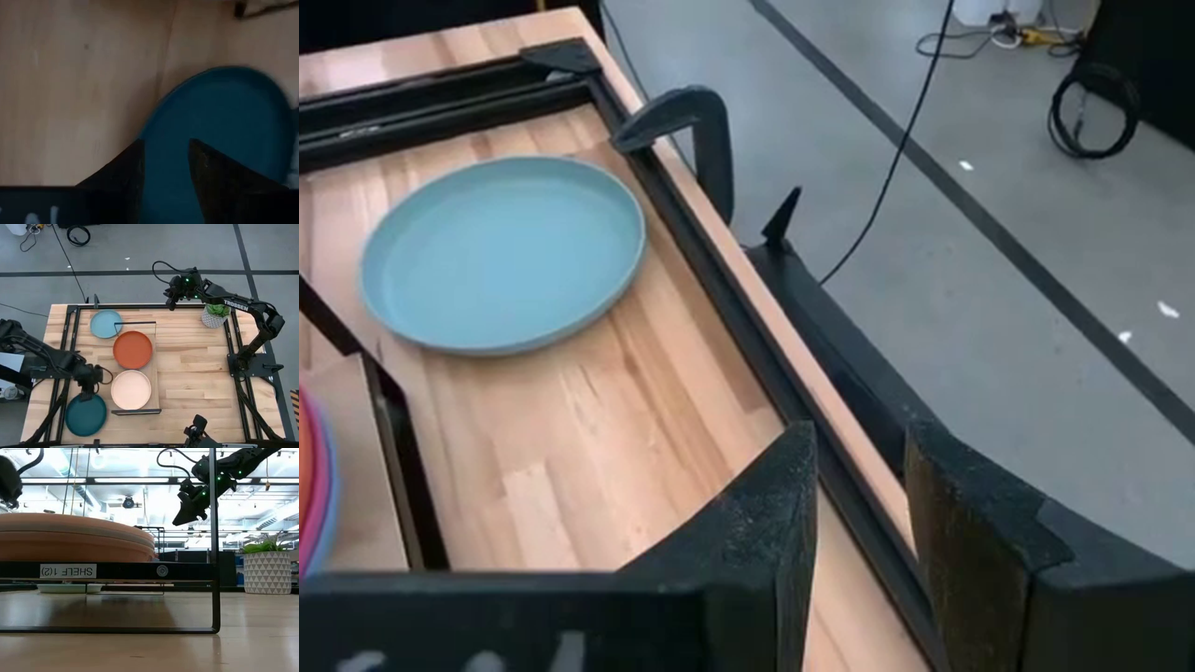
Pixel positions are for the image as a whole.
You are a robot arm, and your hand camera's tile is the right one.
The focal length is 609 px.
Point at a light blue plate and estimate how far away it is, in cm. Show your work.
Position in the image: (508, 252)
Endpoints: (363, 255), (643, 255)
Span in pixels = 643 - 363 = 280 px
True span ≈ 18.6 cm
Distance = focal length × true span / span in pixels = 609 × 18.6 / 280 = 40.5 cm
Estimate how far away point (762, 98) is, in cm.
205.1
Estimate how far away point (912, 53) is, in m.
2.287
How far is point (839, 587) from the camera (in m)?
0.315
